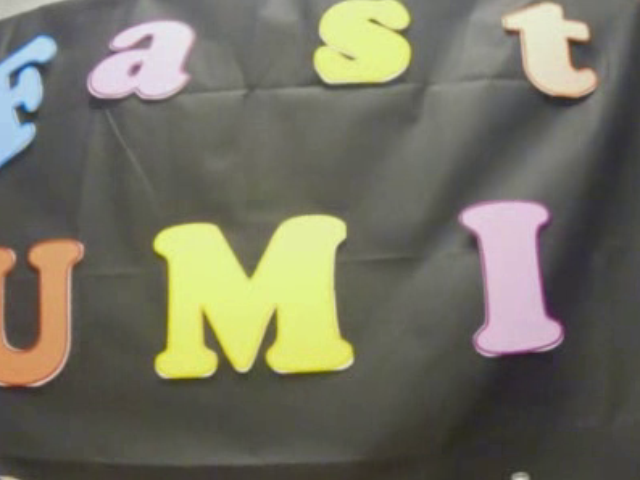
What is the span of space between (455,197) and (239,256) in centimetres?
38.4

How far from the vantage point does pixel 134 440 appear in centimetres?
80.8

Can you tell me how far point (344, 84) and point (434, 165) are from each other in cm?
24.9

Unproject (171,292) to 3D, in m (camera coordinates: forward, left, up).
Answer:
(0.866, 0.260, -0.092)

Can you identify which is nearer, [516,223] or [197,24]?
[516,223]

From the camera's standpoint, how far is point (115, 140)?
94.0cm

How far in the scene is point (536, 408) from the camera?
2.506ft

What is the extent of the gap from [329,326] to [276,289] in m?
0.114

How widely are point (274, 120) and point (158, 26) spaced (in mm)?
401

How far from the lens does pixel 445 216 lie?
855mm

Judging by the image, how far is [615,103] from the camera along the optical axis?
2.798 ft

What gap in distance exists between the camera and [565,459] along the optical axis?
73.6cm

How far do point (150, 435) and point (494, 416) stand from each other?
59.8 cm

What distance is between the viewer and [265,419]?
809 mm

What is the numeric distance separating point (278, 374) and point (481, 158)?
1.790ft

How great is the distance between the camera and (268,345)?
84.0 cm

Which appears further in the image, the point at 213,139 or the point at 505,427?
the point at 213,139

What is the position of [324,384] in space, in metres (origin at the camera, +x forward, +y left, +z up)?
(0.813, -0.003, -0.264)

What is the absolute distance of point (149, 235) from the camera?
889mm

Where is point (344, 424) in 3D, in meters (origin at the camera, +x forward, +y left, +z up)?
(0.791, -0.031, -0.338)
